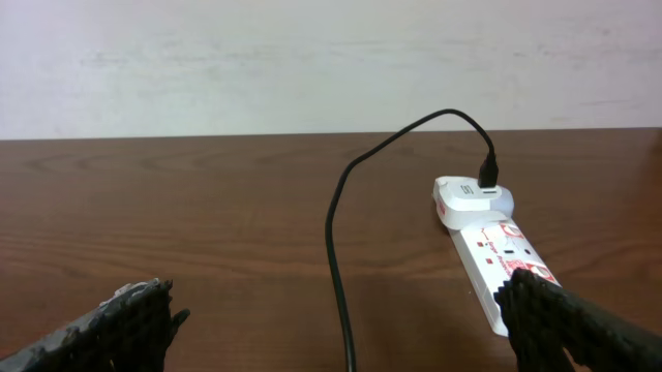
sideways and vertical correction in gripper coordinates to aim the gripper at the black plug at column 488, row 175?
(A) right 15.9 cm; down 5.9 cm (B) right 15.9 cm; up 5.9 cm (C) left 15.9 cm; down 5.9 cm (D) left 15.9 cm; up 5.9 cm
A
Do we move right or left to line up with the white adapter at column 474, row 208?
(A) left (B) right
B
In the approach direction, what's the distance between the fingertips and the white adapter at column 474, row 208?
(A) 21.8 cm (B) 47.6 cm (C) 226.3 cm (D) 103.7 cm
A
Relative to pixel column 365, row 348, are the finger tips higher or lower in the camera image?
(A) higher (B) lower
A
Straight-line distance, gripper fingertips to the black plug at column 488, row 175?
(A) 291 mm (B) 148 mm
A
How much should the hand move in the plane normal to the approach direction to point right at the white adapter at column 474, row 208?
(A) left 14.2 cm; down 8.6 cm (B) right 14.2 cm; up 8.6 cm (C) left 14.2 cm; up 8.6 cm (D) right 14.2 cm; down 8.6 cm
D
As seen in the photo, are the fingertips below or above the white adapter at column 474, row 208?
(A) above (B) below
B
